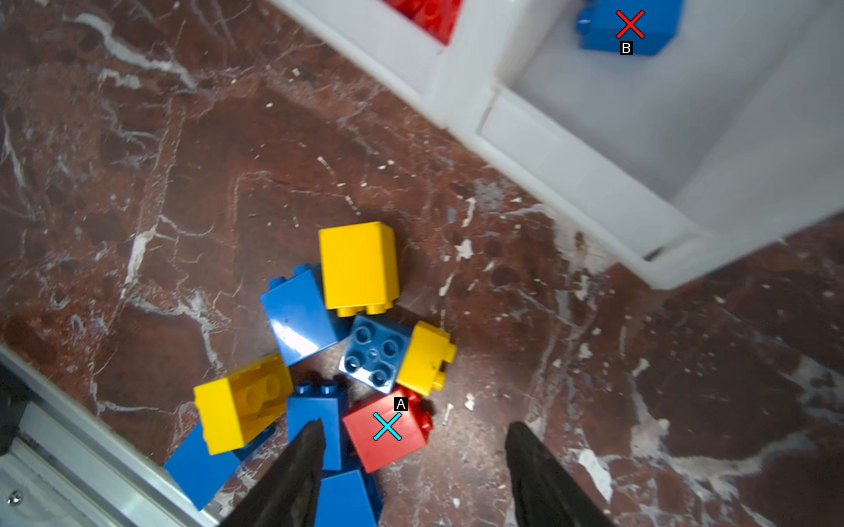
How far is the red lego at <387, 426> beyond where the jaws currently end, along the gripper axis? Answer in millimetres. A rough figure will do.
Around 46 mm
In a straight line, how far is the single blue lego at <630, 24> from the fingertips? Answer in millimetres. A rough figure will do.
Around 191 mm
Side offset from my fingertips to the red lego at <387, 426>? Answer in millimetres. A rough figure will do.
Left 15 mm
